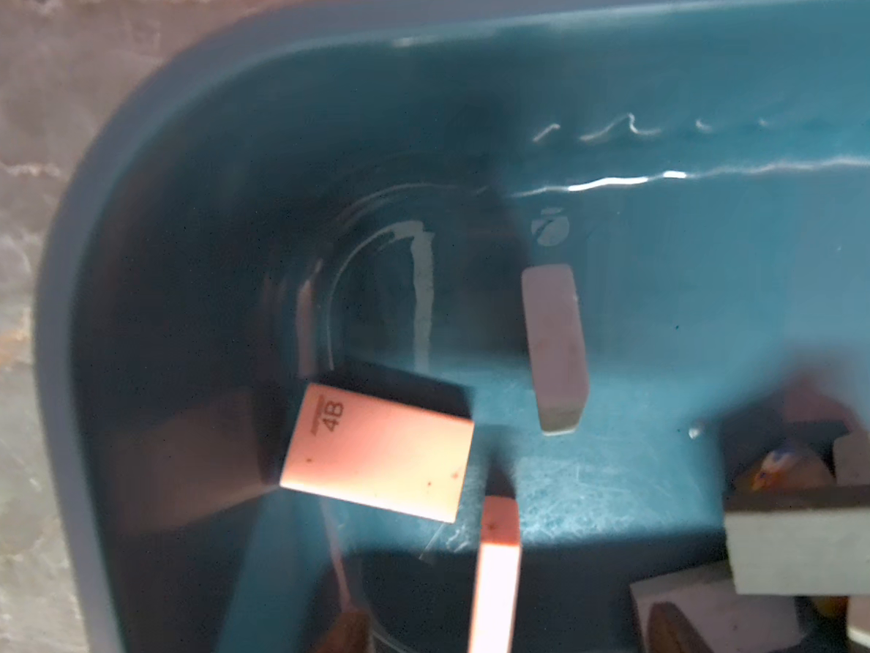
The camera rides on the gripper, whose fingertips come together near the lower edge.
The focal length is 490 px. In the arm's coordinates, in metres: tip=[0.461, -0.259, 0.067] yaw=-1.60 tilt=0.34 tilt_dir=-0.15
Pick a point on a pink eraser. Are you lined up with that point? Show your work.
Pink eraser: at (497, 564)
Going straight down, the gripper lands at: (505, 562)
Gap right in the image ≈ -0.002 m
Gap up in the image ≈ -0.001 m
Image right, in the arm's axes = (cos(yaw), sin(yaw)) = (cos(-1.60), sin(-1.60)) = (-0.029, -1.000)
Image up, in the arm's axes = (-sin(yaw), cos(yaw)) = (1.000, -0.029)
Move = gap right * image right + gap up * image up = -0.002 * (-0.029, -1.000) + (-0.001) * (1.000, -0.029) = (-0.001, 0.002) m
Goal = tip + move = (0.461, -0.259) + (-0.001, 0.002) = (0.460, -0.257) m
Distance to move = sqrt((-0.001)^2 + 0.002^2) = 0.002 m
Lined up (within 0.02 m)? 0.002 < 0.02, so yes
